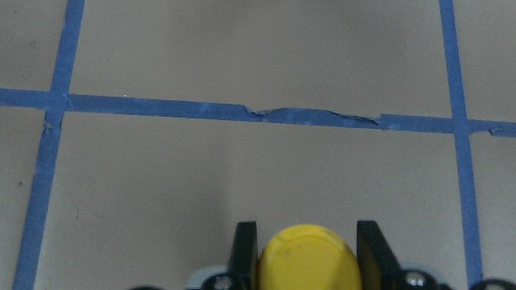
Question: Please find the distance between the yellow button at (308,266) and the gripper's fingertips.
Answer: around 1.6 centimeters

